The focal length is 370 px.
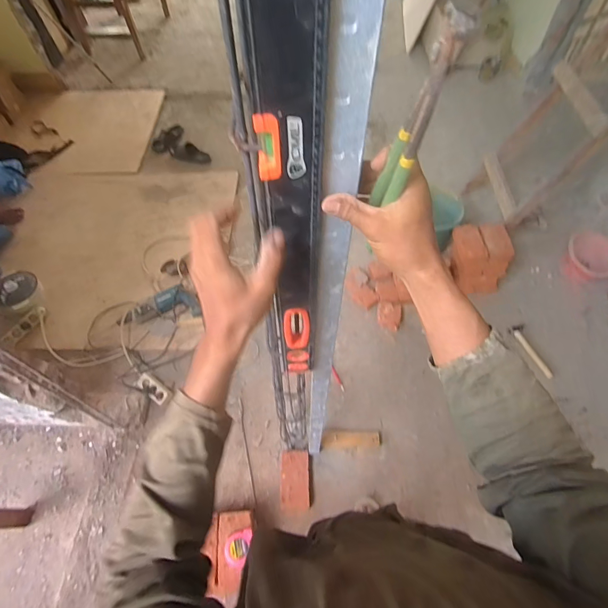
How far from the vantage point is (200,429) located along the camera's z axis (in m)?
0.356

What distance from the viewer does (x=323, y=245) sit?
44.2 centimetres

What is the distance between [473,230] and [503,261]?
20.3 cm

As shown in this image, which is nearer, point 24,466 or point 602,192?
point 24,466

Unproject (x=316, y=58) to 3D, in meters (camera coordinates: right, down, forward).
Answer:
(0.009, -0.178, 0.267)

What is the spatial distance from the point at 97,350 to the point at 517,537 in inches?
65.54

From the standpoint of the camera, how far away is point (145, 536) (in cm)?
32.0

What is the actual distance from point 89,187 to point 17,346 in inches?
41.58

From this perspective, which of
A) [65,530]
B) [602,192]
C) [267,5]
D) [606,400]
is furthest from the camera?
[602,192]

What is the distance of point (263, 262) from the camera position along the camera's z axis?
364 millimetres

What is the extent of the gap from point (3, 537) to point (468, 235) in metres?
2.071

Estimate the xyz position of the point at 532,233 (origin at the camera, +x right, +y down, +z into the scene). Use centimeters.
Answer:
(124.3, -38.4, 200.7)

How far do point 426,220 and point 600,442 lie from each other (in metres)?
1.640

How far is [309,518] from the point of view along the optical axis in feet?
4.160

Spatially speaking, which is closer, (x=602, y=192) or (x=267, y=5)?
(x=267, y=5)

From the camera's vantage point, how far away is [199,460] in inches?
13.98

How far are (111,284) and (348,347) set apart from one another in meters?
1.204

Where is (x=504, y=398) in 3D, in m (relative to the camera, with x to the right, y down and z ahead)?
(0.192, 0.091, 0.354)

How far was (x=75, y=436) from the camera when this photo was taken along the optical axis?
1.401m

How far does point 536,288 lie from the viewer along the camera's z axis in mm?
1801

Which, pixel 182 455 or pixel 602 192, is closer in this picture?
pixel 182 455

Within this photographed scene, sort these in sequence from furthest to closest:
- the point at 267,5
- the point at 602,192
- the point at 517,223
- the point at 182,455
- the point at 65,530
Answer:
the point at 602,192 > the point at 517,223 > the point at 65,530 > the point at 182,455 > the point at 267,5

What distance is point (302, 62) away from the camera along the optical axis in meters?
0.270
